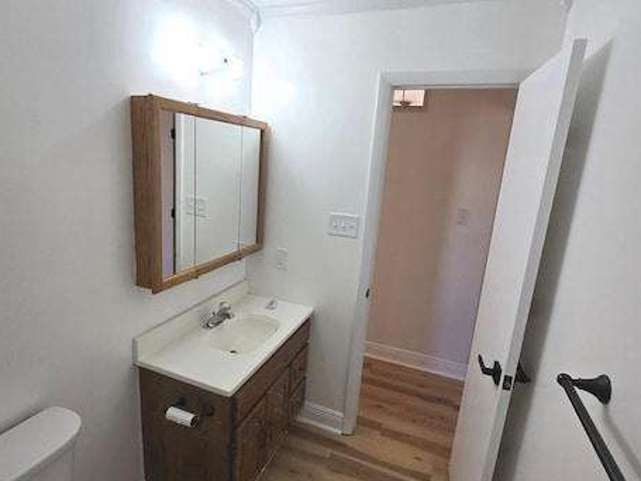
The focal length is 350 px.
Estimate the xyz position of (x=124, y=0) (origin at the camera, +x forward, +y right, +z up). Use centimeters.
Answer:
(121, -72, 87)

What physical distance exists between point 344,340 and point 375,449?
2.24 ft

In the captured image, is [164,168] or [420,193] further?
[420,193]

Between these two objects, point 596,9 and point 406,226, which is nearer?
point 596,9

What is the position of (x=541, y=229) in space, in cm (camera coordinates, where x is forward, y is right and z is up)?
(111, 65, 3)

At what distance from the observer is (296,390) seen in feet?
7.00

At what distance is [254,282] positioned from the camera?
2308mm

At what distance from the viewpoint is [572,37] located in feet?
4.93

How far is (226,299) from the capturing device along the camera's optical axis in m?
2.07

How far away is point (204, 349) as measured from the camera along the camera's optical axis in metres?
1.61

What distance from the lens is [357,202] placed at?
2.02 meters

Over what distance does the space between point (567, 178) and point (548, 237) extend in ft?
0.70

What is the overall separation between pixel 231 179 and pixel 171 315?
777mm

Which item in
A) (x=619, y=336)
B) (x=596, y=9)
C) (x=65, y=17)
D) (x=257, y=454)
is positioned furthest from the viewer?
(x=257, y=454)

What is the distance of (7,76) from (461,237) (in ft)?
9.14

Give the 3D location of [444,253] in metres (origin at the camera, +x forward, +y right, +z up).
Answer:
(2.90, 0.96, -0.10)

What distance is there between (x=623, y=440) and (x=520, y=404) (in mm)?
703

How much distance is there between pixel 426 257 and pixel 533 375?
5.57 ft

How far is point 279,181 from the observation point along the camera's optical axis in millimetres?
2135

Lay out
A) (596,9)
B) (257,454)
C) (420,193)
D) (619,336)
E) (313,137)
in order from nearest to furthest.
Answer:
(619,336) → (596,9) → (257,454) → (313,137) → (420,193)

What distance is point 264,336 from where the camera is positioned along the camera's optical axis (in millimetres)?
2006

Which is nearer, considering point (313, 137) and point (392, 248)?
point (313, 137)

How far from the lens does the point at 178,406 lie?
1426 millimetres
